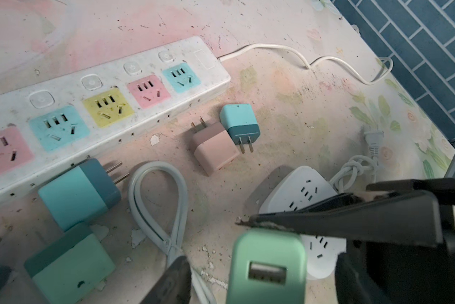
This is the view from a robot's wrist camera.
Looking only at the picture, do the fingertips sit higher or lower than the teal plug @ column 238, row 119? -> Lower
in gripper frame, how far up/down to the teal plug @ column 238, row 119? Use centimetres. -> 4.2 down
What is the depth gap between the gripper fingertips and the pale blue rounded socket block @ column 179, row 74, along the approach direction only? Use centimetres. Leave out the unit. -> 22.6
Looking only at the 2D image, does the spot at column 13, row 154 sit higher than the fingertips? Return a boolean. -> True
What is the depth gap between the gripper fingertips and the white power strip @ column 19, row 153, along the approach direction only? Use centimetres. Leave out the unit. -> 10.5
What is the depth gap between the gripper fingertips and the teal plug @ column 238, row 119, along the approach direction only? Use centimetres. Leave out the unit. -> 21.2
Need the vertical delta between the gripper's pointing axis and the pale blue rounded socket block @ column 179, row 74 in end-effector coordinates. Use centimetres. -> 0.8 up
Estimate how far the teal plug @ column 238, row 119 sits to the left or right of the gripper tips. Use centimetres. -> 2.5 left
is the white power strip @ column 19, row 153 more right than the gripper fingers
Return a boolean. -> False
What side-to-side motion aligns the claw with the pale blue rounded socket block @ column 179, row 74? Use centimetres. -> 9.7 left
